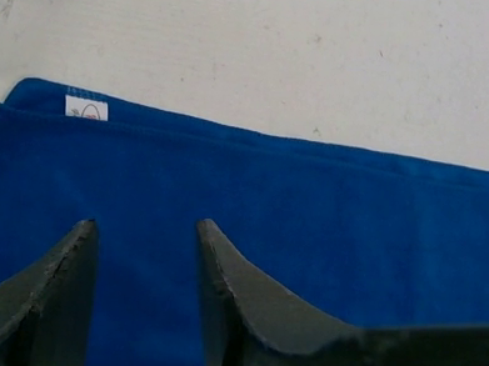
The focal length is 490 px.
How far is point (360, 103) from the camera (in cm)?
36.1
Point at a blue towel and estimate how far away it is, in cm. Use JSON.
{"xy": [387, 240], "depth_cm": 35.4}
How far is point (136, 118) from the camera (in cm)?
29.5
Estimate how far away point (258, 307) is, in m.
0.082
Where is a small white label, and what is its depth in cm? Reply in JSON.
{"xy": [79, 106], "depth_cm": 28.3}
